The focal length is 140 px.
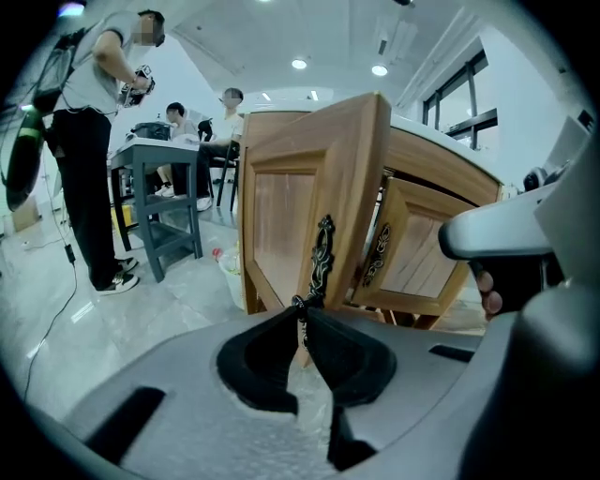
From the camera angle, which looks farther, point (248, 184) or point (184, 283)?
point (184, 283)

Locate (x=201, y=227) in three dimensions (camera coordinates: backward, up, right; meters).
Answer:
(-0.874, 0.070, -0.686)

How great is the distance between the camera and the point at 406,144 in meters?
0.18

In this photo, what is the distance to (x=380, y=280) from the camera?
27.9 cm

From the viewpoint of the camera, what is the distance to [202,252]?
0.94m

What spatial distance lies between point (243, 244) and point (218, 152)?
115.6cm

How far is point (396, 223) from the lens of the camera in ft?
0.76

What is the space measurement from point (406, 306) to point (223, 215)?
115.3 cm

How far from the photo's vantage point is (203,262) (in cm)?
88.5

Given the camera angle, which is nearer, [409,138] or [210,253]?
[409,138]

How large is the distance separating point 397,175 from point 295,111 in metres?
0.22

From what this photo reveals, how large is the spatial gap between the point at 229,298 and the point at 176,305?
0.924 ft

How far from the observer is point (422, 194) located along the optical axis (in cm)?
20.1

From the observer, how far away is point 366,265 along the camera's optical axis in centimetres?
27.1

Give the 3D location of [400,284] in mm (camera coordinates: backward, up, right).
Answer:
(-274, -108, 230)

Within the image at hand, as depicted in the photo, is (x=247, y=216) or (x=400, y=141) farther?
(x=247, y=216)

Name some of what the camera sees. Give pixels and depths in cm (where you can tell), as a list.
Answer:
- dark ornate handle [322,248]
- white bin [229,266]: 54.1 cm
- grey table [165,178]

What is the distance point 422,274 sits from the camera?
0.25 meters
